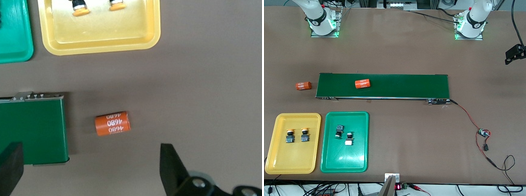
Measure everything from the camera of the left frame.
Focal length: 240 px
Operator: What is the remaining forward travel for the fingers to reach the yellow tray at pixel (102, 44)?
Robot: about 15.3 inches
